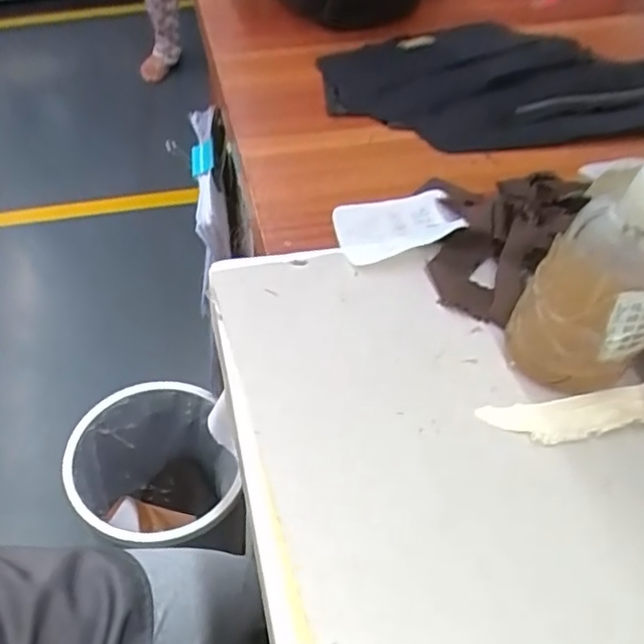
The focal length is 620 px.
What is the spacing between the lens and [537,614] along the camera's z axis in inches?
11.14

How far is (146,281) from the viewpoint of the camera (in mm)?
1473

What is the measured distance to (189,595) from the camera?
0.493m

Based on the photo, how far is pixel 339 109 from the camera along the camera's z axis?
0.574m

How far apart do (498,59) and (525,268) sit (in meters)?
0.264

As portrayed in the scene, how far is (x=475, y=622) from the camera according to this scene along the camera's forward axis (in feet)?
0.911

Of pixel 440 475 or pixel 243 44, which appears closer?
pixel 440 475

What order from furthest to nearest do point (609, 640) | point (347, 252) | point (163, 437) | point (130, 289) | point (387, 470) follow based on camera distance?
1. point (130, 289)
2. point (163, 437)
3. point (347, 252)
4. point (387, 470)
5. point (609, 640)

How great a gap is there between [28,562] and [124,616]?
0.093m

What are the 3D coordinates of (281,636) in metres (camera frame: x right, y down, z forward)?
(-0.018, 0.140, 0.257)

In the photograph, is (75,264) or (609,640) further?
(75,264)

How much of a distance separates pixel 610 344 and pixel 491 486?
3.64 inches

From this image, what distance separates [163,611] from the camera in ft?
1.567

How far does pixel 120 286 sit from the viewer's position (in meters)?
1.495

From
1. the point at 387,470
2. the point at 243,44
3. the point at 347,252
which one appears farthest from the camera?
the point at 243,44

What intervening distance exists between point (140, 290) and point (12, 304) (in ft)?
1.237

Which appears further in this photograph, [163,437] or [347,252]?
[163,437]

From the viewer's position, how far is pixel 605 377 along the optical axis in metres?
0.363

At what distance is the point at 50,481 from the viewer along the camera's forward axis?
1534mm

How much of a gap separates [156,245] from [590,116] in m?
1.114

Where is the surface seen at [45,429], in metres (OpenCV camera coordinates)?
(-0.738, 0.285, 1.542)

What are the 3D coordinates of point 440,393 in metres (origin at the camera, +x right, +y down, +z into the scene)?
(0.065, 0.043, 0.364)
